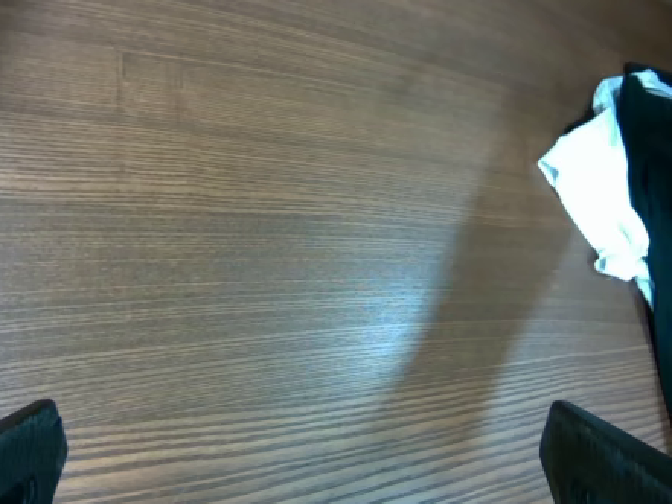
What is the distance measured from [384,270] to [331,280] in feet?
0.15

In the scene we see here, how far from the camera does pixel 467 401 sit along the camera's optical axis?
37.7cm

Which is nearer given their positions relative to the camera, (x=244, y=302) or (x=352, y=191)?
(x=244, y=302)

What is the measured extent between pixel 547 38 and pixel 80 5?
1.627 feet

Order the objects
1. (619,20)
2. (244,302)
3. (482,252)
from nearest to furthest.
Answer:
(244,302) → (482,252) → (619,20)

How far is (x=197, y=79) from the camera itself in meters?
0.32

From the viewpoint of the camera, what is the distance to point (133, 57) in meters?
0.30

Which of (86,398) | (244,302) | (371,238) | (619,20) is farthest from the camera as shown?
(619,20)

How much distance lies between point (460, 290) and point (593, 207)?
0.700ft

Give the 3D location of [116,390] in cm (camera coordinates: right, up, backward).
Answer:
(-11.5, -7.3, -25.2)

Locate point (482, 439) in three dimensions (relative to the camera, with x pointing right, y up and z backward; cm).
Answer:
(10.9, -14.0, -37.6)

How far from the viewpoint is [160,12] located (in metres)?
0.32

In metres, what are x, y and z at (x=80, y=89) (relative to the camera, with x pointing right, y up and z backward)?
(-0.150, 0.095, -0.279)

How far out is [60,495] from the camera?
22.8 centimetres

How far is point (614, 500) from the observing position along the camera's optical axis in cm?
7.7

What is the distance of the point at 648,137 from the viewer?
58.2 centimetres

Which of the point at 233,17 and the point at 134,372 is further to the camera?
the point at 233,17

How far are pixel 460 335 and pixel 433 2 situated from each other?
31.7cm

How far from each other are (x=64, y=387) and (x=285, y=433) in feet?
0.41

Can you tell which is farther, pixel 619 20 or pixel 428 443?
pixel 619 20

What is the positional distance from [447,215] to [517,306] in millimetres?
102

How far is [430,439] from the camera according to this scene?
1.149 feet

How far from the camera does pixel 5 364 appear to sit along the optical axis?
22.9 centimetres
